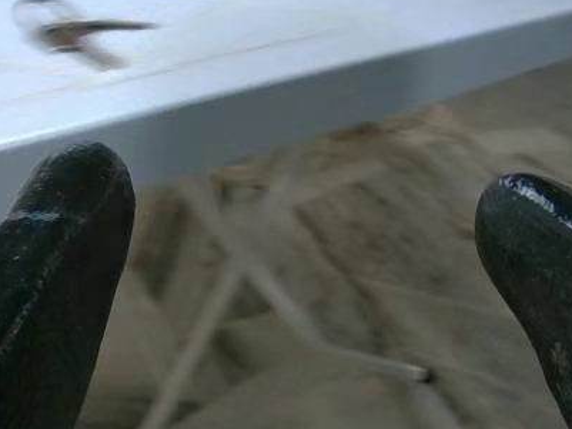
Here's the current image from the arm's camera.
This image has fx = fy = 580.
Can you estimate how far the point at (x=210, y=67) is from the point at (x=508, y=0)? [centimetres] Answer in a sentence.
distance from the point at (x=508, y=0) to the point at (x=210, y=67) is roughly 24.1 centimetres
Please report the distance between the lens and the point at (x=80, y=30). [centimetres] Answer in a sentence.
From where the picture was taken, the point at (x=80, y=30) is about 31.0 centimetres away.
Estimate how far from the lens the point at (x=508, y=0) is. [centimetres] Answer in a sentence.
The estimated depth of the point at (x=508, y=0) from the camera is 40.8 centimetres.
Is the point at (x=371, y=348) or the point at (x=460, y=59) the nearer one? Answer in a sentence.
Comparing the point at (x=371, y=348) and the point at (x=460, y=59), the smaller distance from the camera belongs to the point at (x=460, y=59).
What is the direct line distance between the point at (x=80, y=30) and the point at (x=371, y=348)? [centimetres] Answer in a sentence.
From the point at (x=80, y=30) to the point at (x=371, y=348) it is 84.2 centimetres.
